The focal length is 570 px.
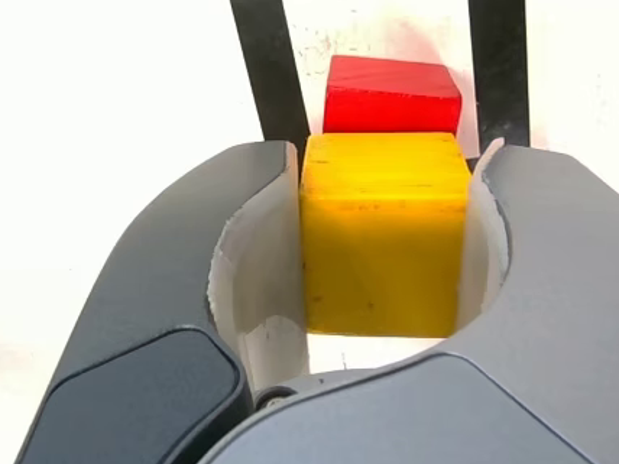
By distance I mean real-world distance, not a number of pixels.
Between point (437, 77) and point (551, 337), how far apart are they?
0.131m

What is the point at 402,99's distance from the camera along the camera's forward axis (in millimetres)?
161

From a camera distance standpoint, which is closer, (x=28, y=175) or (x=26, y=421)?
(x=28, y=175)

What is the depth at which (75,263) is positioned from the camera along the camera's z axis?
25.4 centimetres

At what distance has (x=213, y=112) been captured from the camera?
211 mm

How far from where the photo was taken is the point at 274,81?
203 millimetres

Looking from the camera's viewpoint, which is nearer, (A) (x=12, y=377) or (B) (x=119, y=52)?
(B) (x=119, y=52)

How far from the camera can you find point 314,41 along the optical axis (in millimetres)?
195

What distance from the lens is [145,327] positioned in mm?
76

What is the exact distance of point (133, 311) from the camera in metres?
0.078

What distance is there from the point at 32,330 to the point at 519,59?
9.84 inches

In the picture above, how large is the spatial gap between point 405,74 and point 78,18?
0.391 feet

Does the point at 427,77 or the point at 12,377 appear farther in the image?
the point at 12,377

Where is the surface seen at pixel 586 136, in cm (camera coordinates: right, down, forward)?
(10.0, -3.5, 20.3)

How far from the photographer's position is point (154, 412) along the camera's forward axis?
0.215ft

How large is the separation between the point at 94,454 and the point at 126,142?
0.580 feet

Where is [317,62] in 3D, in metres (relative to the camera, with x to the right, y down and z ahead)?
(0.003, -0.060, 0.199)

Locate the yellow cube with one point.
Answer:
(383, 243)
